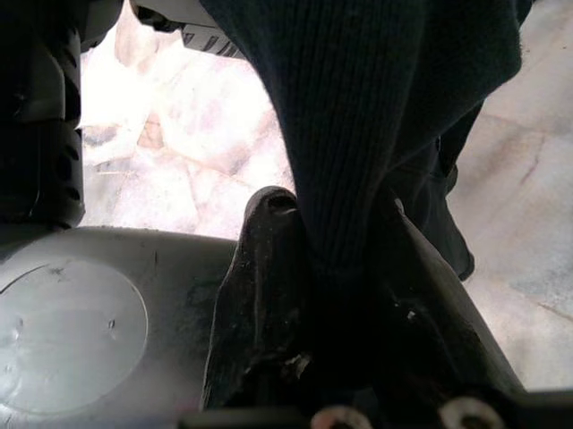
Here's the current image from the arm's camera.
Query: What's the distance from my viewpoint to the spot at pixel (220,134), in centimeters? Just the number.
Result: 88.0
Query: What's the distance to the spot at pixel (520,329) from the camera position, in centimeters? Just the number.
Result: 60.2
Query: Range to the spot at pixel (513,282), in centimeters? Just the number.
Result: 62.1
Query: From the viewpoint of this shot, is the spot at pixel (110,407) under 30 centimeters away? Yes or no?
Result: yes
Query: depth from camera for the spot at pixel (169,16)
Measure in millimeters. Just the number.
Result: 250
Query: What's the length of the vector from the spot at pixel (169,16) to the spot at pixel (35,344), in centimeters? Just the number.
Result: 21.8
